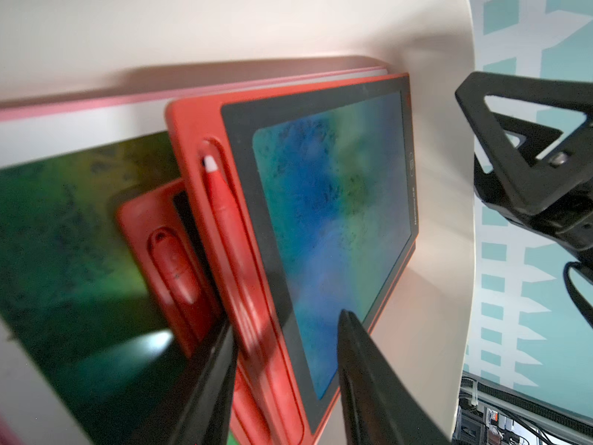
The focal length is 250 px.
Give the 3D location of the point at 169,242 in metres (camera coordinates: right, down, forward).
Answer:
(-0.039, 0.006, 0.074)

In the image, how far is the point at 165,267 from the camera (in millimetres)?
74

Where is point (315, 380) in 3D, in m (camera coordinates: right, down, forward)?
(0.008, 0.067, 0.116)

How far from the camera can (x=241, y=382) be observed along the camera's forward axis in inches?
3.73

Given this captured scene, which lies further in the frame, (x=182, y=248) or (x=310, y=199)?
(x=310, y=199)

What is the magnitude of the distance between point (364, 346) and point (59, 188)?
9.4 centimetres

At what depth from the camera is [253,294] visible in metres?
0.09

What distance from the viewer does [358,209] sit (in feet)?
0.49

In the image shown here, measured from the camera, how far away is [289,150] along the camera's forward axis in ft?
0.32

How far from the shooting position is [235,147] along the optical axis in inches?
3.01

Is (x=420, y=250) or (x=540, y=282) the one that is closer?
(x=420, y=250)

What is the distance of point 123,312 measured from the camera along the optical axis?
7.3 centimetres

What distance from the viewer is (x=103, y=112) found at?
64mm

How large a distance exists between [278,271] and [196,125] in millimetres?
55

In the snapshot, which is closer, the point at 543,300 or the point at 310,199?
the point at 310,199

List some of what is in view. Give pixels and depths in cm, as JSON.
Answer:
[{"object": "white-framed tablet", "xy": [58, 238], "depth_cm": 6.0}, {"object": "red stylus", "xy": [228, 215], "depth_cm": 7.3}]

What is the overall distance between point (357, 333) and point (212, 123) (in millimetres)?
76

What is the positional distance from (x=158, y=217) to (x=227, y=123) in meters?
0.03
